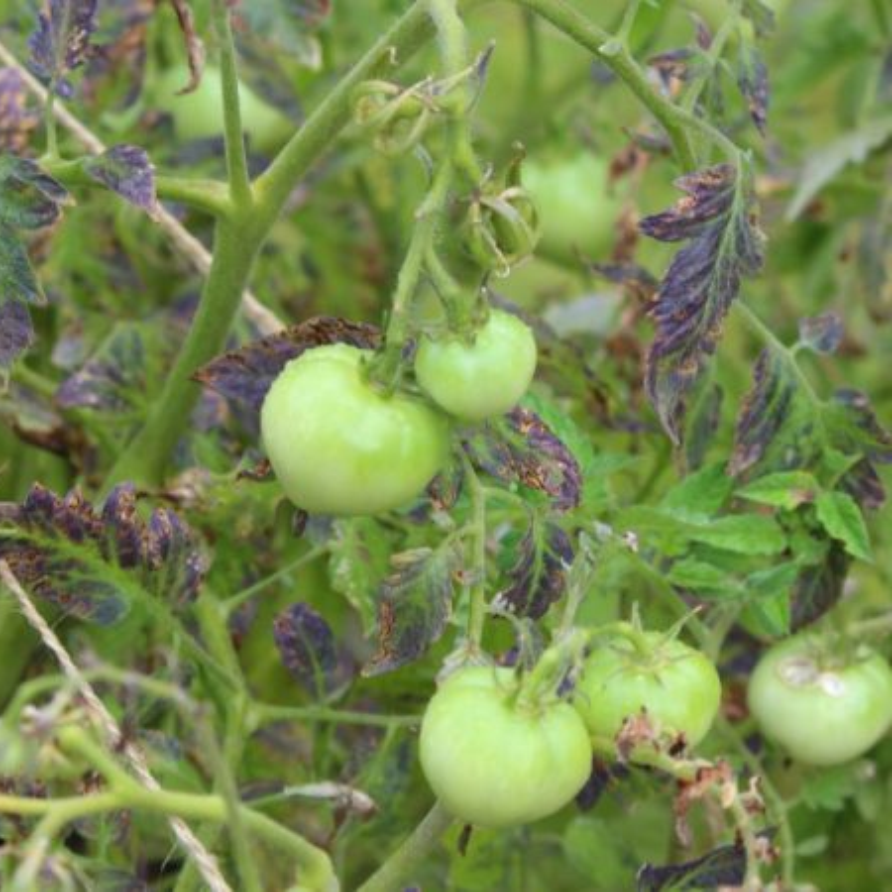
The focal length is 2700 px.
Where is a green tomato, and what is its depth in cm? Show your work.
Location: (347, 437)
Edge pixels: (268, 393), (431, 478)
Apparent size = sqrt((431 - 268)^2 + (478 - 393)^2) = 184 px
True size: about 5.7 cm
Depth = focal length * true size / apparent size = 2700 * 5.7 / 184 = 83.6 cm
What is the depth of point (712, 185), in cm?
94.1
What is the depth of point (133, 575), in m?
0.969
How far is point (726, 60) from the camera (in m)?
1.063
